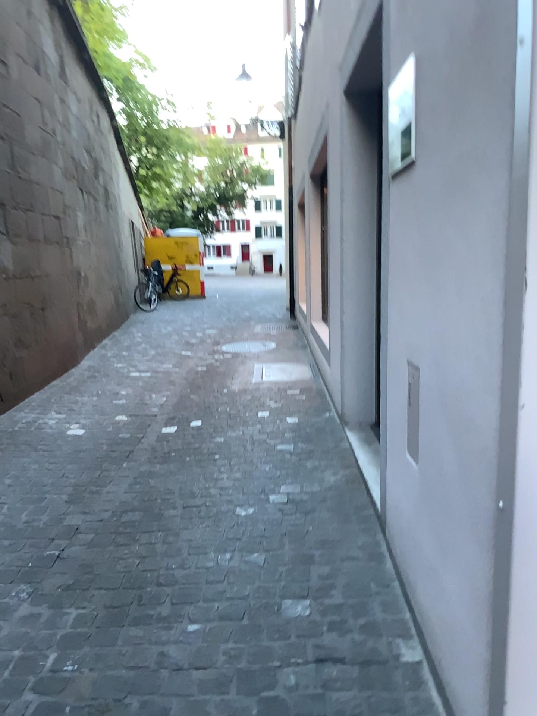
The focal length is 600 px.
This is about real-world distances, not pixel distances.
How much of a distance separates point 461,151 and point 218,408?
3407 millimetres

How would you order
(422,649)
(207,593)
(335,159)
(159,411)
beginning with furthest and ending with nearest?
(159,411) → (335,159) → (207,593) → (422,649)

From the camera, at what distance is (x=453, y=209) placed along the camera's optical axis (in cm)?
139

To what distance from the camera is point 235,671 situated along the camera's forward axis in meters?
1.72

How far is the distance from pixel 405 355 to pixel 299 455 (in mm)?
1617

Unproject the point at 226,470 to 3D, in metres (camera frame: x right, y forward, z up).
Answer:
(-0.23, 3.31, -0.66)

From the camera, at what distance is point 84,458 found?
11.8ft

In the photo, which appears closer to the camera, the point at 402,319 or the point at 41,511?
the point at 402,319

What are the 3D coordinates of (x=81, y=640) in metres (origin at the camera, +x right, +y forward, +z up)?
(-0.60, 1.93, -0.94)

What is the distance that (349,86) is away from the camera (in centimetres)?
339

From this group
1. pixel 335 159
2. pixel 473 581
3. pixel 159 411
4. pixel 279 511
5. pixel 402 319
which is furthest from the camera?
pixel 159 411

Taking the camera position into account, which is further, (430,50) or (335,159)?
(335,159)

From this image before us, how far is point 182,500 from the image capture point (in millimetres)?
2938

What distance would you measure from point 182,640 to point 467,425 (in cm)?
119

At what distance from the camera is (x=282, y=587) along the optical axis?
2145 mm

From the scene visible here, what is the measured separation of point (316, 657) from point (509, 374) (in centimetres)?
117

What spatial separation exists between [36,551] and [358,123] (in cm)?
290

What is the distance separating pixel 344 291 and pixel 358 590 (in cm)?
212

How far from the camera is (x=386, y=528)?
7.65ft

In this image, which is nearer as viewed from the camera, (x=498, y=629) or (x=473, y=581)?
(x=498, y=629)

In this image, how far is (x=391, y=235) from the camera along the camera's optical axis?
208 centimetres

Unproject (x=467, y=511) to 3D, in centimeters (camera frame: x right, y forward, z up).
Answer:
(45, 135, -37)

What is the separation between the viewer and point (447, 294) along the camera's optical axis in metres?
1.43
